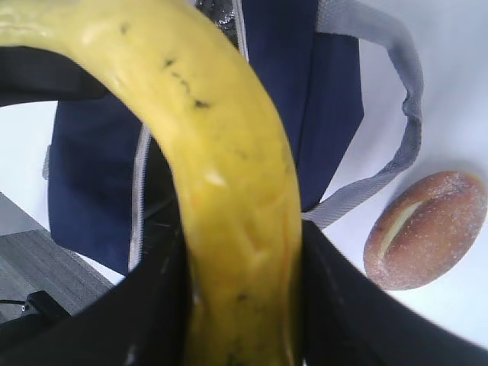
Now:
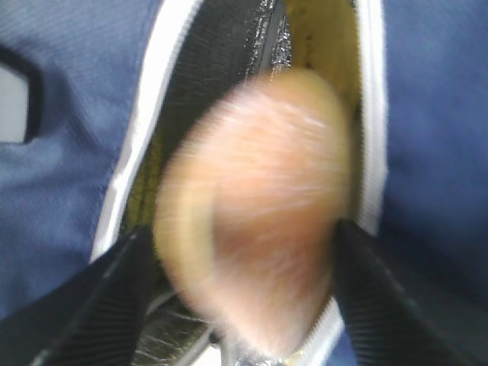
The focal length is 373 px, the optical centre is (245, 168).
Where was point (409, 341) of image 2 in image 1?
on the gripper
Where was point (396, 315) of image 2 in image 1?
on the gripper
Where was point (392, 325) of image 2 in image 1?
on the gripper
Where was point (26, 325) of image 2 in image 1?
on the gripper
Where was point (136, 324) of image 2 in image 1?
on the gripper
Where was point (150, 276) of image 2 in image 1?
on the gripper
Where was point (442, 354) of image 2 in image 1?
on the gripper
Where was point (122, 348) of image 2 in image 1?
on the gripper
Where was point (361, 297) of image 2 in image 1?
on the gripper
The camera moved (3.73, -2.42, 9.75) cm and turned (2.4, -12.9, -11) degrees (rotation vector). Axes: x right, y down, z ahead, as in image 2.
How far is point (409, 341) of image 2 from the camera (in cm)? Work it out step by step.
Match in image 1: it moves with the camera, so can't triangulate
Depth by eye ~ 7.0 cm
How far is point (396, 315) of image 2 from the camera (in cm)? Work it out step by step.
Match in image 1: it moves with the camera, so can't triangulate
Depth by eye ~ 7.7 cm
